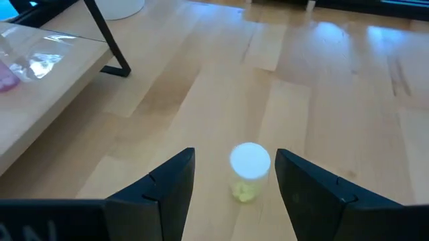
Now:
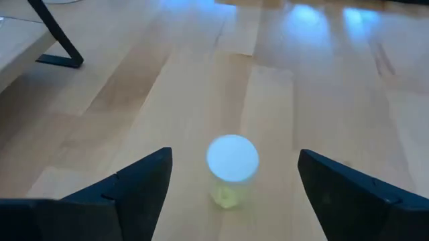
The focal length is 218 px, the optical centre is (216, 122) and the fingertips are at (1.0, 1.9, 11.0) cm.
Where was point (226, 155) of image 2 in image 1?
[244, 157]
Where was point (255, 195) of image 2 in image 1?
[267, 193]
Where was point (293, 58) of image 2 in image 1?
[313, 74]
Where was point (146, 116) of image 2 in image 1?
[181, 119]
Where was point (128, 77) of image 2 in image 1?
[166, 85]
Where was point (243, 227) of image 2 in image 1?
[256, 219]
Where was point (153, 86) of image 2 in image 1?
[188, 94]
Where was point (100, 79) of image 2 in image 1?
[144, 86]
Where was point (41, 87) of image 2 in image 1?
[100, 92]
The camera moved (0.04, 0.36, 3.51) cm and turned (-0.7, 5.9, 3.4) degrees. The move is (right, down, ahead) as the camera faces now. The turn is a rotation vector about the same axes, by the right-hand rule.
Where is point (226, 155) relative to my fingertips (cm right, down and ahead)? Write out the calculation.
In image 1: (244, 157)
Lens distortion: small
Corrected for the turn = (244, 157) rotated by (0.7, -5.9, -3.4) degrees = (223, 153)
Parallax in x = 223 - 226 = -3 px, too small to triangulate
Depth by eye ≈ 11.1 cm
Right of the camera = (x - centre x) × depth / focal length = (226 - 216) × 11.1 / 218 = 0.5 cm
Down from the camera = (y - centre y) × depth / focal length = (155 - 122) × 11.1 / 218 = 1.7 cm
Offset = (right, down, depth) - fingertips = (0.5, 1.7, 11.1) - (1.0, 1.9, 11.0) = (-0.5, -0.2, 0.1) cm
If I closed now, would that point be between the fingertips? yes
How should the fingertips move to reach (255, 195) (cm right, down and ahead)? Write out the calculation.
In image 1: (267, 193)
Lens distortion: small
Corrected for the turn = (267, 193) rotated by (0.7, -5.9, -3.4) degrees = (248, 186)
Parallax in y = 186 - 195 = -9 px, too small to triangulate
Depth by eye ≈ 15.8 cm
Right of the camera = (x - centre x) × depth / focal length = (255 - 216) × 15.8 / 218 = 2.8 cm
Down from the camera = (y - centre y) × depth / focal length = (195 - 122) × 15.8 / 218 = 5.3 cm
Offset = (right, down, depth) - fingertips = (2.8, 5.3, 15.8) - (1.0, 1.9, 11.0) = (1.8, 3.4, 4.8) cm
If I closed now, would that point be between the fingertips? no
